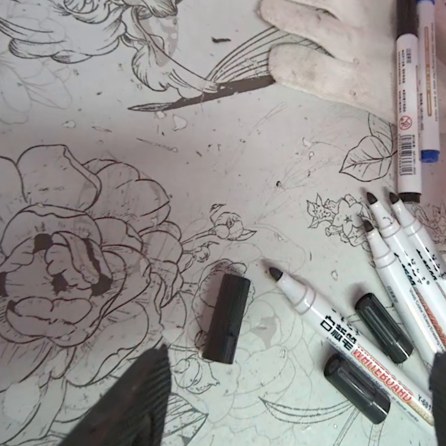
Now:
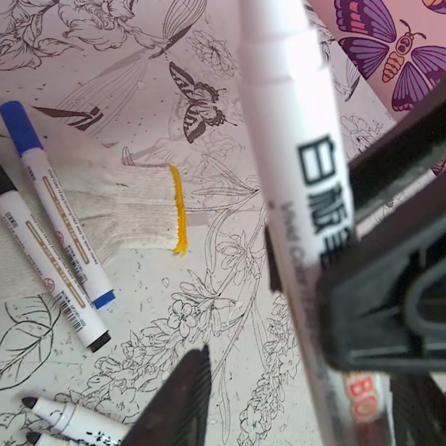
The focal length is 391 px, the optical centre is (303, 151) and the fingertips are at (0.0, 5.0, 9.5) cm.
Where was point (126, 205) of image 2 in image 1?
out of view
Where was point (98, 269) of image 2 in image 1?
[435, 125]
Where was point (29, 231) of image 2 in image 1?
[413, 72]
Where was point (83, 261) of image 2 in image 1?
[426, 112]
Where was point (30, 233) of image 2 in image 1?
[413, 73]
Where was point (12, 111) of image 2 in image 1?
out of view
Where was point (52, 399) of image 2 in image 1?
[386, 208]
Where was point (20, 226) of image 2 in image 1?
[410, 65]
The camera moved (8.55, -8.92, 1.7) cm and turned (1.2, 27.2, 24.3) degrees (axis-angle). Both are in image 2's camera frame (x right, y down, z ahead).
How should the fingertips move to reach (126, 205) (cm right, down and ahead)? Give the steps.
Same point in image 1: out of view, so can't triangulate
Depth by eye ~ 29.1 cm
Right of the camera ~ -13.1 cm
Down from the camera ~ 3.8 cm
From the fingertips = (right, down, depth) - fingertips = (-13.1, 3.8, 29.1) - (0.0, 5.0, 9.5) = (-13.1, -1.2, 19.6) cm
Between the fingers? no
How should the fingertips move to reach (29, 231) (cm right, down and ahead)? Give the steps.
Same point in image 1: (413, 72)
Lens distortion: small
Corrected for the turn = (413, 72) rotated by (-1.2, -27.2, -24.3) degrees = (188, 82)
Disparity in x = 188 - 29 = 159 px
Pixels from centre = 188 - 303 = -115 px
Depth = (focal length * move right - pixels from centre * move ahead) / disparity = (391 * 8.55 - (-115) * 1.7) / 159 = (3343.05 - (-195.5)) / 159 = 3538.55 / 159 = 22.3 cm
Right of the camera ~ -15.6 cm
Down from the camera ~ 4.3 cm
From the fingertips = (right, down, depth) - fingertips = (-15.6, 4.3, 22.3) - (0.0, 5.0, 9.5) = (-15.6, -0.7, 12.8) cm
Between the fingers? no
